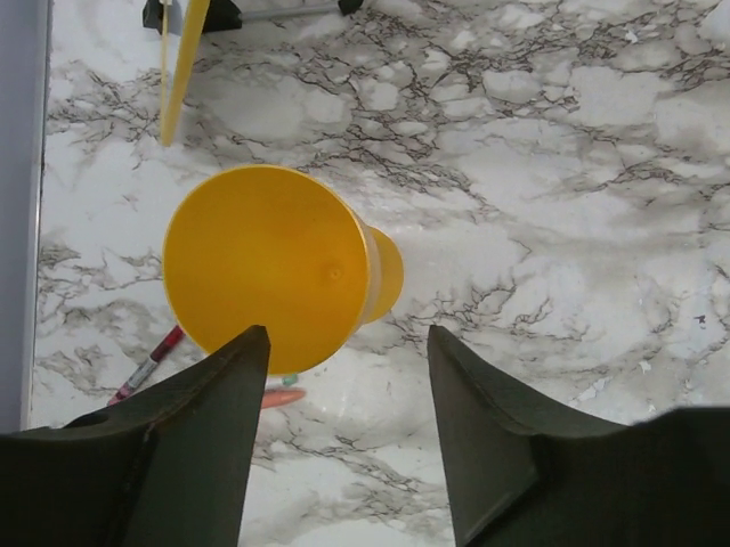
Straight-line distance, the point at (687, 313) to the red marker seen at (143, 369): 16 inches.
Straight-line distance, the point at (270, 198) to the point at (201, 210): 1 inch.
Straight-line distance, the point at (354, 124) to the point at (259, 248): 6 inches.
